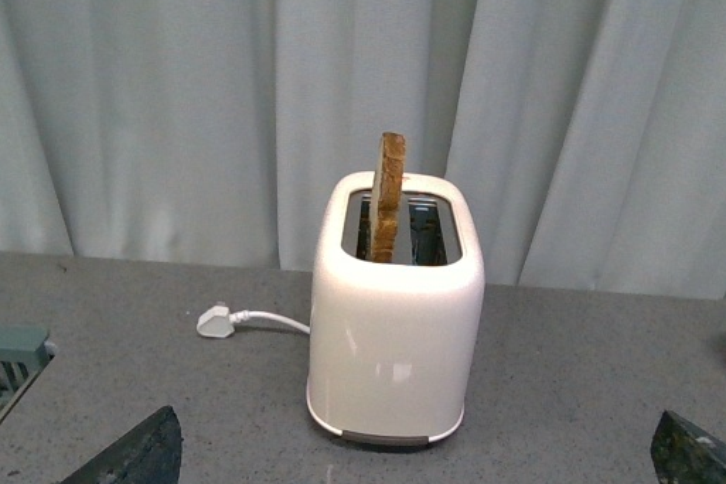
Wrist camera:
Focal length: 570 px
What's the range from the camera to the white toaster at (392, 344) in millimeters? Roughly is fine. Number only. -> 414
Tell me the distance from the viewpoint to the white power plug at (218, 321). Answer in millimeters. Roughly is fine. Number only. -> 597
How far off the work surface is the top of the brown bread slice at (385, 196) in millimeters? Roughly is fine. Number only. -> 237
